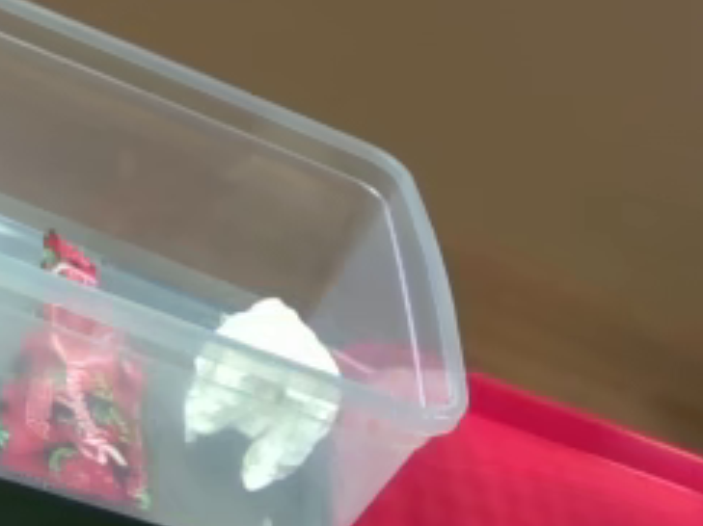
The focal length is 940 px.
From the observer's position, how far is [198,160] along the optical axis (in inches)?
16.07

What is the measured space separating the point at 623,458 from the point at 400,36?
28.0cm

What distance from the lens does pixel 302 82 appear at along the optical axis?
0.60 meters

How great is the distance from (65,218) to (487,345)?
0.25 meters

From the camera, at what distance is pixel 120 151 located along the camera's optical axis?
406 mm

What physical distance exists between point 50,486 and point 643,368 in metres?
0.44

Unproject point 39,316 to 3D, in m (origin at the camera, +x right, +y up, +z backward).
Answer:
(-0.083, -0.014, -0.242)

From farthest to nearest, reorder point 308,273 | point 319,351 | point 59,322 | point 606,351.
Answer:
point 606,351 > point 308,273 > point 319,351 > point 59,322

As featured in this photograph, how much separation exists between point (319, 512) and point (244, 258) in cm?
17.6

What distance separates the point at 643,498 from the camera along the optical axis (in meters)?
0.48

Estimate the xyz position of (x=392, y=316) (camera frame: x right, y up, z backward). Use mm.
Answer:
(14, -19, -347)

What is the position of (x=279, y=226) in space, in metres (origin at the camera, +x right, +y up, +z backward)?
(-0.034, 0.017, -0.427)

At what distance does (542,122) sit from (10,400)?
450 mm

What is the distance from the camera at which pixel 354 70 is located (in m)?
0.60

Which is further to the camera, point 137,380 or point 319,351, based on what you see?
point 319,351

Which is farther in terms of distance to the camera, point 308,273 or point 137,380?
point 308,273

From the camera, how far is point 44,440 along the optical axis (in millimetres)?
262

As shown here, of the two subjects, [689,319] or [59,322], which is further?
[689,319]

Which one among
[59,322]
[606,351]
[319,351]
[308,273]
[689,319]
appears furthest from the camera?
[689,319]

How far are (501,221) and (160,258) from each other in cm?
29.8

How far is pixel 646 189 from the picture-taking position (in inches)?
25.95

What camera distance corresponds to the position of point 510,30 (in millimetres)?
593

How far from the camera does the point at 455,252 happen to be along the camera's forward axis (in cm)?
63.5
